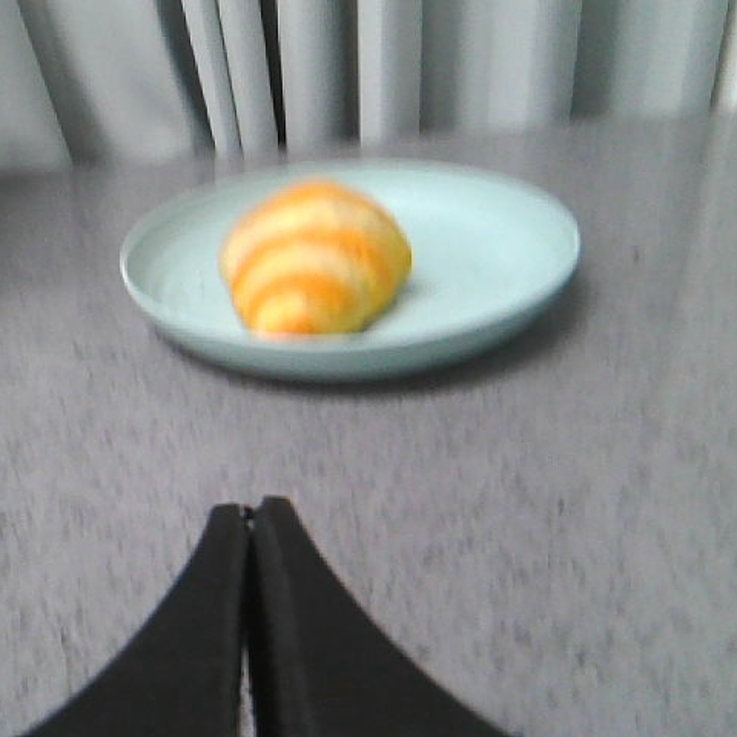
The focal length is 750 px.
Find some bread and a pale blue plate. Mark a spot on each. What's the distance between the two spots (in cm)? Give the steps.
Bread: at (317, 258), depth ≈ 29.2 cm
Pale blue plate: at (498, 231), depth ≈ 36.6 cm
Gap across the image ≈ 9.6 cm
Depth gap = 36.6 - 29.2 = 7.4 cm
Distance = √(gap across the image² + depth gap²) = √(9.6² + 7.4²) = 12.1 cm
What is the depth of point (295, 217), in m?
0.306
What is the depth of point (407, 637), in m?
0.185
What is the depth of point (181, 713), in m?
0.064
